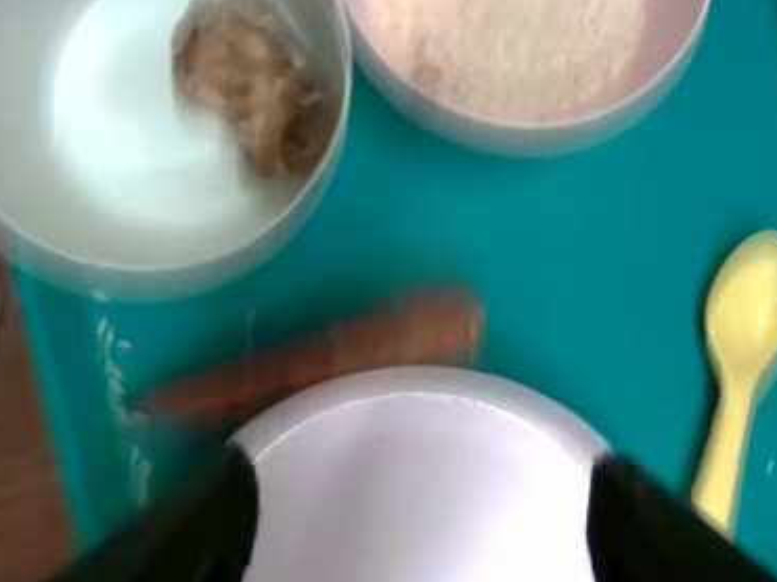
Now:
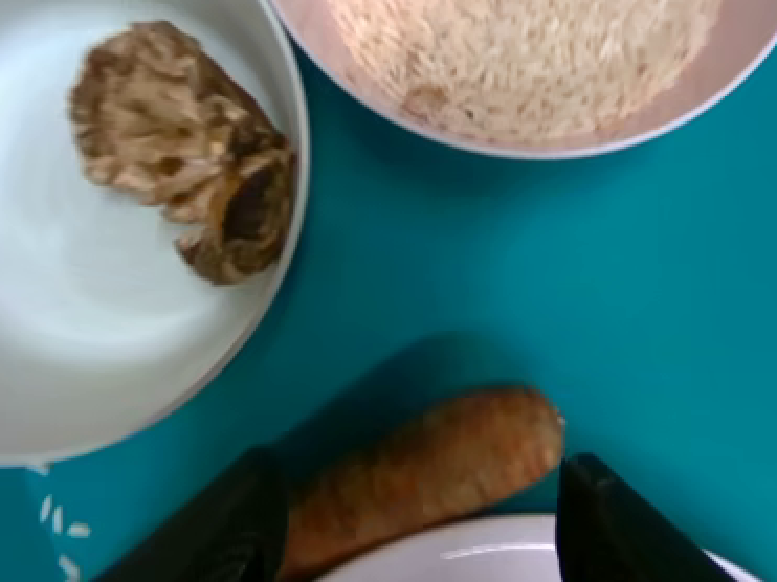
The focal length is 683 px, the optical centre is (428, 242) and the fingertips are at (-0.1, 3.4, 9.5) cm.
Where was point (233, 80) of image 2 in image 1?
[296, 36]
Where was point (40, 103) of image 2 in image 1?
[145, 31]
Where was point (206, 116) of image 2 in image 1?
[276, 58]
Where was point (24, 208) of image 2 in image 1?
[118, 106]
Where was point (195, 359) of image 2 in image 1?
[246, 225]
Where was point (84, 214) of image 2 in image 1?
[165, 116]
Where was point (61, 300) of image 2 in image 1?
[142, 174]
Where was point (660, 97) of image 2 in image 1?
[586, 101]
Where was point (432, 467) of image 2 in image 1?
[393, 329]
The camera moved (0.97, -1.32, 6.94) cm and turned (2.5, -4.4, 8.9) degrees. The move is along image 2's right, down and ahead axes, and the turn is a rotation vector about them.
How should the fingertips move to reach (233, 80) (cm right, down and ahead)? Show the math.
Match in image 1: (296, 36)
Lens distortion: small
Without the rotation = (296, 36) rotated by (-2.5, 4.4, -8.9) degrees = (324, 89)
Shift in x = 324 - 233 = 91 px
Pixels from centre = 324 - 428 = -104 px
Depth = (focal length * move right - pixels from centre * move ahead) / shift = (683 * 0.97 - (-104) * 6.94) / 91 = (662.51 - (-721.76)) / 91 = 1384.27 / 91 = 15.2 cm
Right of the camera = (x - centre x) * depth / focal length = (233 - 428) * 15.2 / 683 = -4.3 cm
Down from the camera = (y - centre y) * depth / focal length = (80 - 242) * 15.2 / 683 = -3.6 cm
From the fingertips = (right, down, depth) - fingertips = (-4.3, -3.6, 15.2) - (-0.1, 3.4, 9.5) = (-4.2, -7.0, 5.7) cm
Would the fingertips close on that exact spot? no
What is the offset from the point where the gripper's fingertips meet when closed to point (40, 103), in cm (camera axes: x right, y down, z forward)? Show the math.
Match in image 1: (145, 31)
Lens distortion: small
Without the rotation = (145, 31) rotated by (-2.5, 4.4, -8.9) degrees = (182, 109)
Shift in x = 182 - 40 = 142 px
Pixels from centre = 182 - 428 = -246 px
Depth = (focal length * move right - pixels from centre * move ahead) / shift = (683 * 0.97 - (-246) * 6.94) / 142 = (662.51 - (-1707.24)) / 142 = 2369.75 / 142 = 16.7 cm
Right of the camera = (x - centre x) * depth / focal length = (40 - 428) * 16.7 / 683 = -9.5 cm
Down from the camera = (y - centre y) * depth / focal length = (103 - 242) * 16.7 / 683 = -3.4 cm
From the fingertips = (right, down, depth) - fingertips = (-9.5, -3.4, 16.7) - (-0.1, 3.4, 9.5) = (-9.4, -6.8, 7.2) cm
Would the fingertips close on that exact spot? no
